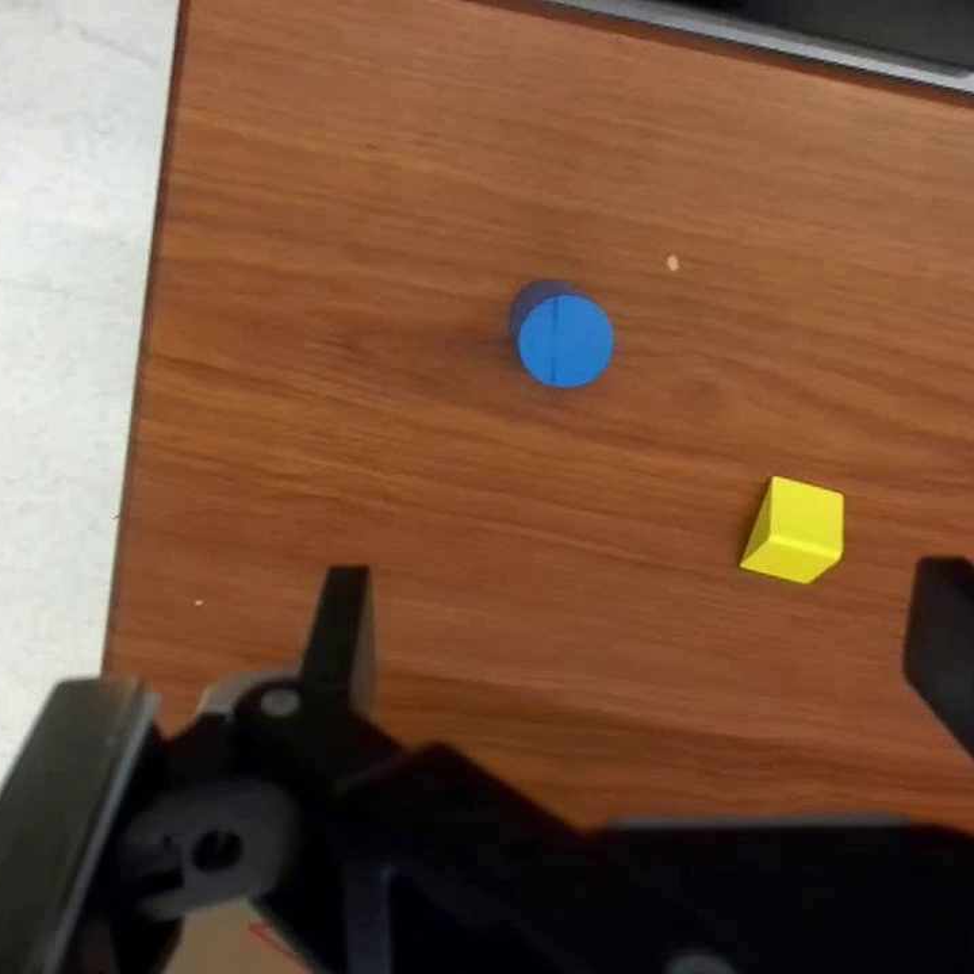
width check, the yellow wedge @ (798, 529) vs 0.6 inches: is it wider
=> yes
Kindly provide the distance between the yellow wedge @ (798, 529) and the blue cylindrical block @ (564, 337). Give it in inches.
=> 5.4 inches
I need to know which is nearer the camera, the yellow wedge @ (798, 529) or the blue cylindrical block @ (564, 337).
=> the blue cylindrical block
